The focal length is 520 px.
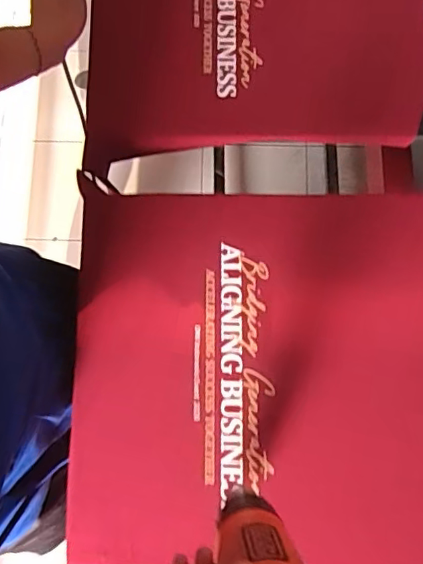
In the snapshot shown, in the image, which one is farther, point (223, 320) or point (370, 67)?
point (370, 67)

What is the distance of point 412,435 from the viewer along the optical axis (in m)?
0.553

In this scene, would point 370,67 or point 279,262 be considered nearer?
point 279,262

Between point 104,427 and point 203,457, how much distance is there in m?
0.112

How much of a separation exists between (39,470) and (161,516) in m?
0.144

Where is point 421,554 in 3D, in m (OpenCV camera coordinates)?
(0.206, 0.268, 0.530)

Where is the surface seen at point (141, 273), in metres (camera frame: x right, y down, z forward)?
(-0.080, -0.009, 0.590)

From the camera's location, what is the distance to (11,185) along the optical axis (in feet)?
5.514

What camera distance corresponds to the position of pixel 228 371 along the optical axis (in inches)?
22.42

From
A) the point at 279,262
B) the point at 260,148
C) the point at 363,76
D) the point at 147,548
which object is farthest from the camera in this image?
the point at 260,148

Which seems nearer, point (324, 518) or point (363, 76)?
point (324, 518)

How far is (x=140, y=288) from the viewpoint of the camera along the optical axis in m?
0.585

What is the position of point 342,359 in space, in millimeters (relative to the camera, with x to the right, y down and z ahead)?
(140, 83, 572)

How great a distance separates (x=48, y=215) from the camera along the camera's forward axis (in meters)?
1.706

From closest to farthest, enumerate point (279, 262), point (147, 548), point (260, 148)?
point (147, 548) → point (279, 262) → point (260, 148)

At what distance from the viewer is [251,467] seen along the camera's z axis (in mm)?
549

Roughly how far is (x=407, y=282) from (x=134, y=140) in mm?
354

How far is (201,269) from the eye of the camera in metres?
0.595

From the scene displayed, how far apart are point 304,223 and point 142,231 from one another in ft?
0.608

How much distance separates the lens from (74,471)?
55.7 centimetres

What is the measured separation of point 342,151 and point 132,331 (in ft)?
4.032

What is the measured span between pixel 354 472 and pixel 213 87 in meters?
0.465

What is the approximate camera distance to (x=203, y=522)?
53.6 cm
